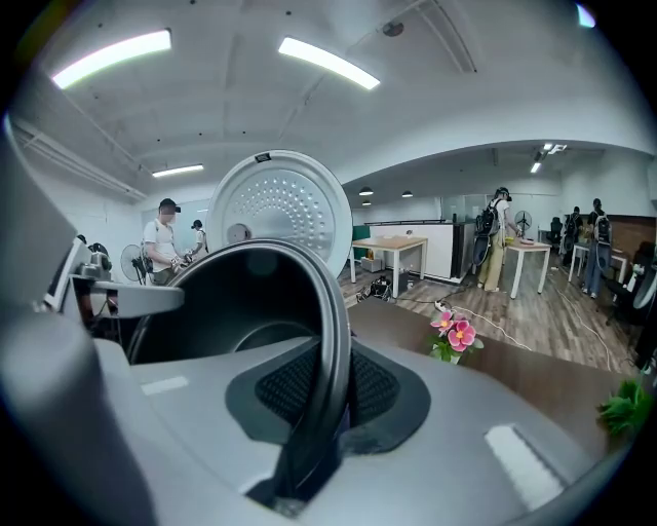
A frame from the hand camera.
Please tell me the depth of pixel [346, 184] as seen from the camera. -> 3.83 m
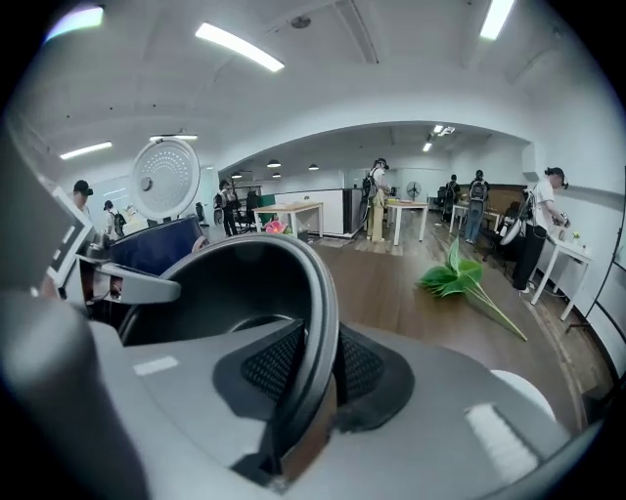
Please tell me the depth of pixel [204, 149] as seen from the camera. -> 3.76 m
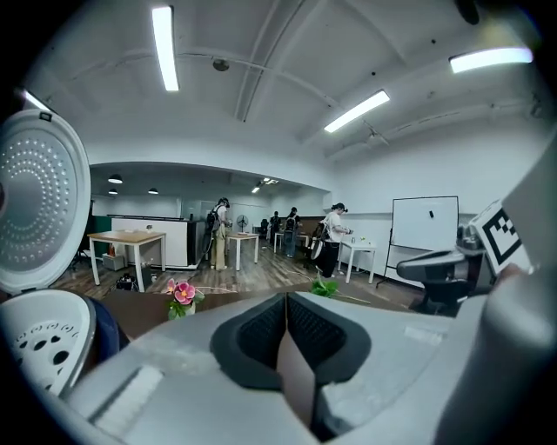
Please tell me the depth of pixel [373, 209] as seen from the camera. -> 2.58 m
